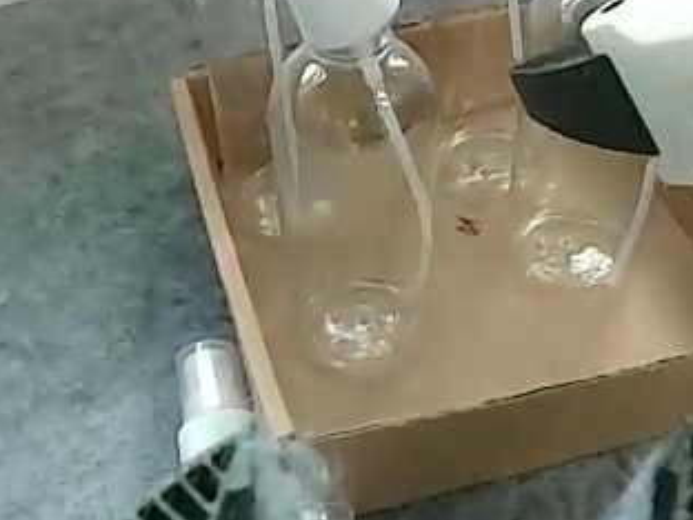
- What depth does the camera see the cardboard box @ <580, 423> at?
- Approximately 250 mm.
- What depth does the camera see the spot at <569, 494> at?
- Approximately 258 mm.
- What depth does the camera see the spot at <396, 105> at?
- Approximately 234 mm.
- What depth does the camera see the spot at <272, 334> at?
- Approximately 297 mm.
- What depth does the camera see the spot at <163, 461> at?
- Approximately 270 mm.
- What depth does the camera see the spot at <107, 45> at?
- Approximately 410 mm.
